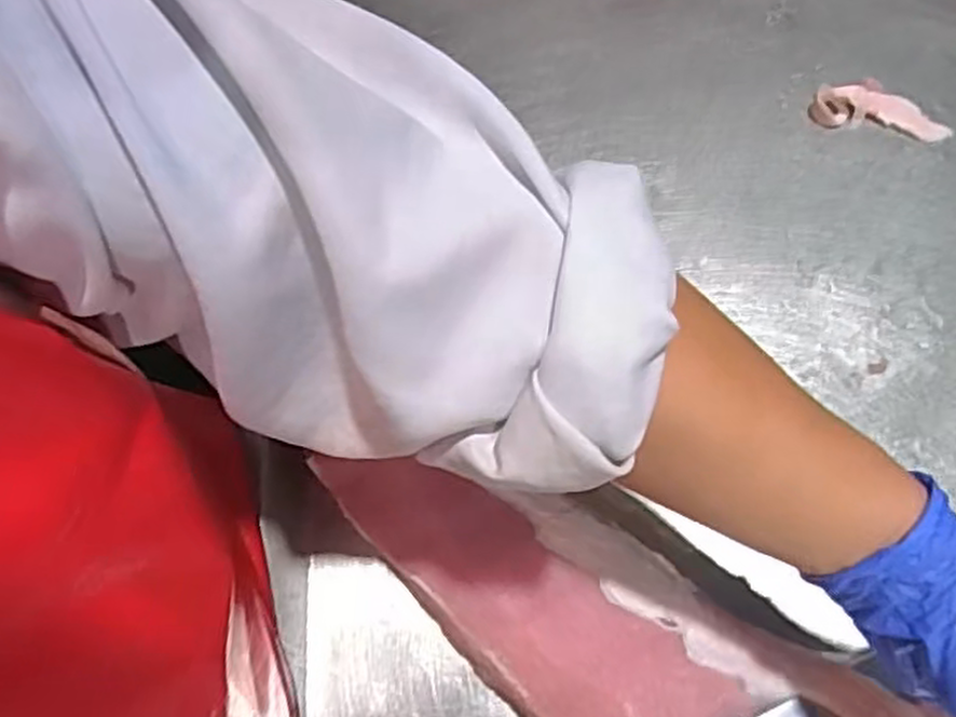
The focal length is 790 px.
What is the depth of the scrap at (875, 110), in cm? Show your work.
Edges: (808, 108), (952, 130)
Actual span ≈ 11.6 cm
Apparent span = √((952 - 808)² + (130 - 108)²) = 146 px
Distance from the camera = focal length × actual span / apparent span = 790 × 11.6 / 146 = 62.8 cm
